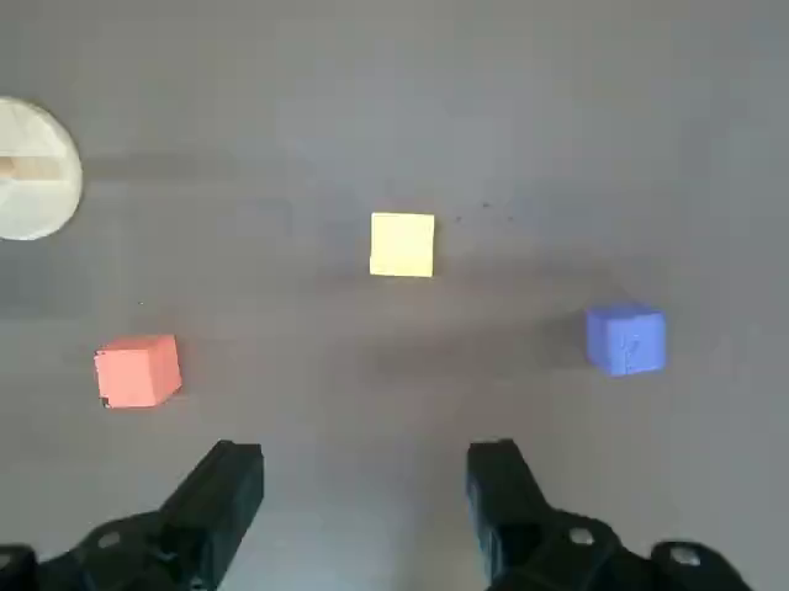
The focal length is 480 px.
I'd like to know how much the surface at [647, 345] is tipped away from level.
1 degree

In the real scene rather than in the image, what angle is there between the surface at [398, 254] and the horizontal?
2 degrees

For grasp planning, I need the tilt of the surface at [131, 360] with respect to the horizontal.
9 degrees

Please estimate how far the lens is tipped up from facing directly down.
10 degrees

